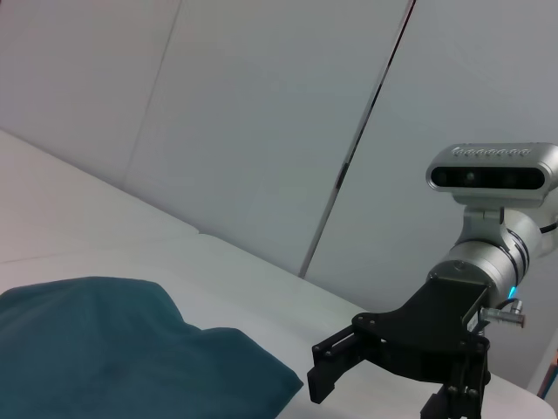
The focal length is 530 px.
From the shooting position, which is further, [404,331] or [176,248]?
[176,248]

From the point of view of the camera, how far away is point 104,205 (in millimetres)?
859

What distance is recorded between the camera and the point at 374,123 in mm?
808

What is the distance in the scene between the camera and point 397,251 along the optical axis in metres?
0.817

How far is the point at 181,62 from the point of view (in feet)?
3.074

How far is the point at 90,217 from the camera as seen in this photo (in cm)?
77.3

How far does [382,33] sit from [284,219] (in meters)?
0.324

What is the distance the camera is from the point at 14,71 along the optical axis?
41.91 inches

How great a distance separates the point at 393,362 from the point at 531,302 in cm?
50.4

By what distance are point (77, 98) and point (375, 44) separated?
575mm

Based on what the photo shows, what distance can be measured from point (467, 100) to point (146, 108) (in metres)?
0.553

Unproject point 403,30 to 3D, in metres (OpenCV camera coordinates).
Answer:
(0.189, -0.266, 0.779)

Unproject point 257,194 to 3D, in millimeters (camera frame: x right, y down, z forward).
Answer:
(-27, -32, 901)

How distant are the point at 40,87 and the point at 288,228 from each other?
57.5 cm

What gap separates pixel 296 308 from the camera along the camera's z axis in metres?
0.727

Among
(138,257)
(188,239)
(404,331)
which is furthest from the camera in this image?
(188,239)

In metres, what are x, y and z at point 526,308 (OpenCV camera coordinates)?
(0.355, 0.134, 0.753)

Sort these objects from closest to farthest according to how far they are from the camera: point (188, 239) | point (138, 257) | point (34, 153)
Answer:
point (138, 257), point (188, 239), point (34, 153)

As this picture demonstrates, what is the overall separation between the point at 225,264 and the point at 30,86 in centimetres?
57.8

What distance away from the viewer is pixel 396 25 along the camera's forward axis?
30.79 inches

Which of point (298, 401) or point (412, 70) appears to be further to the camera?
point (412, 70)

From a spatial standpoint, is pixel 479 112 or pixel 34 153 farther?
pixel 34 153

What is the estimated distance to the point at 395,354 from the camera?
0.336 meters
